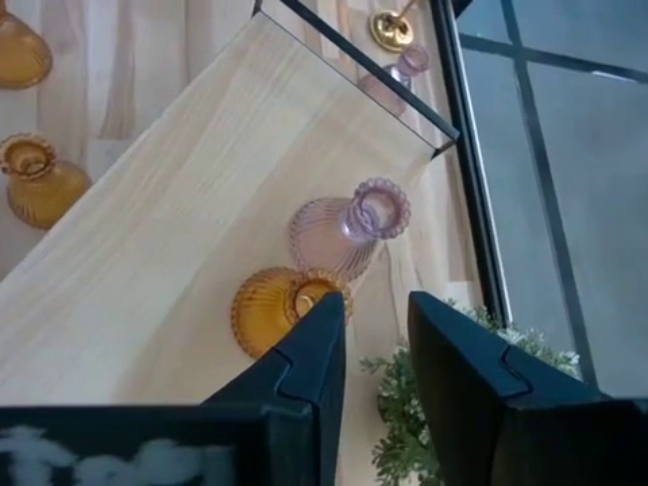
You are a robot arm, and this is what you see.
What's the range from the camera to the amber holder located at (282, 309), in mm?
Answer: roughly 280 mm
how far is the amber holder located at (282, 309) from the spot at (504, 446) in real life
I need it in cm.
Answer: roughly 22.6 cm
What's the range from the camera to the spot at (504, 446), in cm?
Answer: roughly 6.0 cm
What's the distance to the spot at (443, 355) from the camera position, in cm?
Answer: roughly 8.1 cm
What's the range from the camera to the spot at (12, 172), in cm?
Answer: roughly 34.4 cm
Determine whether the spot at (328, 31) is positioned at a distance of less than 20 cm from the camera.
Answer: no
